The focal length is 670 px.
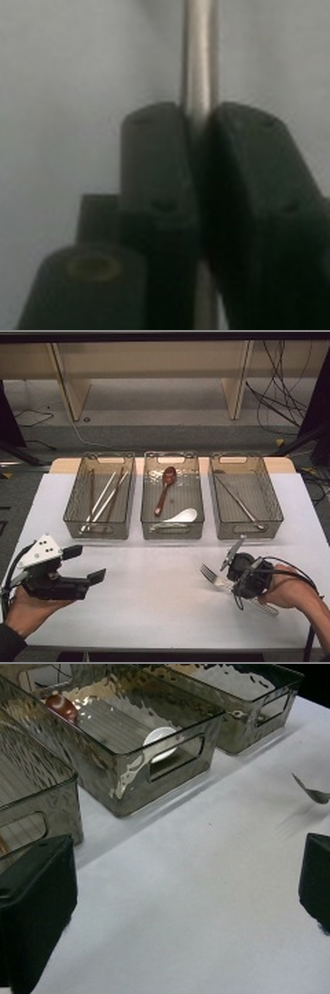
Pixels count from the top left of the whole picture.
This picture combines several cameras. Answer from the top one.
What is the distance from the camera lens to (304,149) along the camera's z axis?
0.13 meters

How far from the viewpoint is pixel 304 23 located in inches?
4.92

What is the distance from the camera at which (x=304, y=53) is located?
0.413 feet

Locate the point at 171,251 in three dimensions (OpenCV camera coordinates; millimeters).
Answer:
(1, 9, 71)

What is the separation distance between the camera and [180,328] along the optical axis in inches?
2.86

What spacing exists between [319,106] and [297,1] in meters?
0.02

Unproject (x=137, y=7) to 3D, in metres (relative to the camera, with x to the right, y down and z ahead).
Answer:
(-0.005, -0.029, 0.122)

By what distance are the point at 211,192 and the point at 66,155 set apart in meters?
0.04

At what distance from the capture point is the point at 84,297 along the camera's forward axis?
2.48 inches

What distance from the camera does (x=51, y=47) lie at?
0.401 feet

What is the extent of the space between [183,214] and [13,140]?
6.0cm

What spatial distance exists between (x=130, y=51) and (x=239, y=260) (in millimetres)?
57

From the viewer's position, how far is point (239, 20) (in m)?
0.12

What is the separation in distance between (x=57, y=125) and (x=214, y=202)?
0.150ft

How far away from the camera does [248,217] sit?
0.07 metres

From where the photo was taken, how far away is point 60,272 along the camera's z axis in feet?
0.22

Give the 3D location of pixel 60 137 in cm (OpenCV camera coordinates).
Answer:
(-2.0, -0.5, 12.5)

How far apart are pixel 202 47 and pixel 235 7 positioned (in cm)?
3.8
